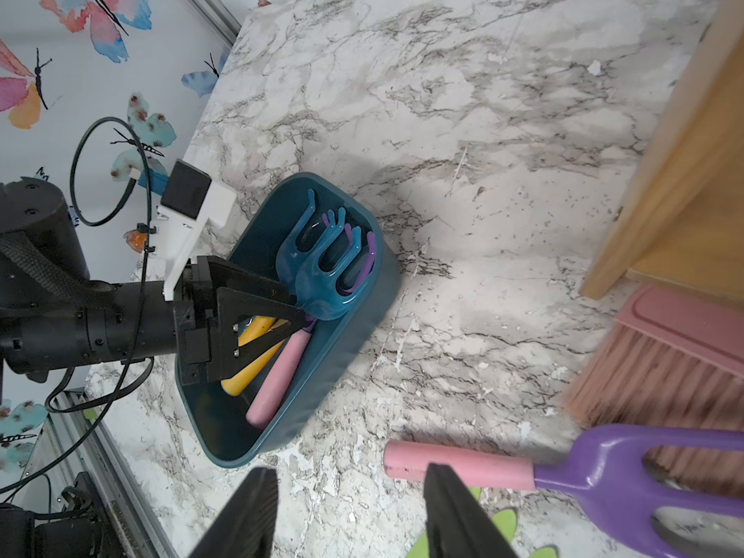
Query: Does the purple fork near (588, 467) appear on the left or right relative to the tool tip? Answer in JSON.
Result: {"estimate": "right"}
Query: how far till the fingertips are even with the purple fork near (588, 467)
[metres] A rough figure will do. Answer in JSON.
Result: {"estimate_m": 0.07}
